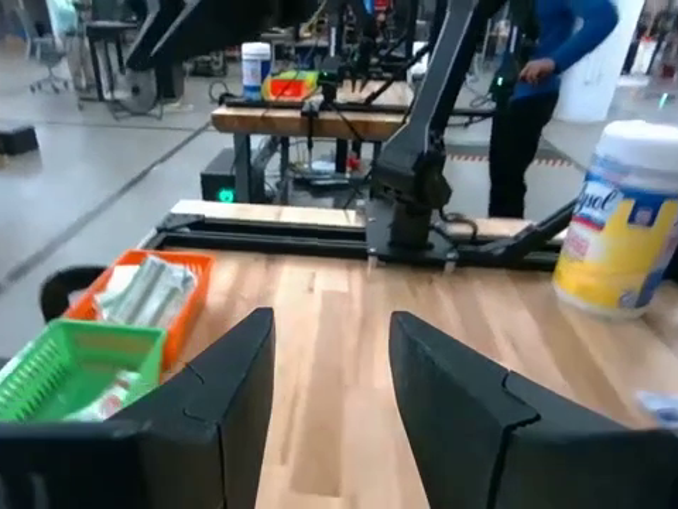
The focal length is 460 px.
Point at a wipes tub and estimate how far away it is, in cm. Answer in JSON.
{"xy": [627, 212], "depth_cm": 48.1}
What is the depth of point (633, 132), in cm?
46.7
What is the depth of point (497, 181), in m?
2.048
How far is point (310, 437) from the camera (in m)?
0.386
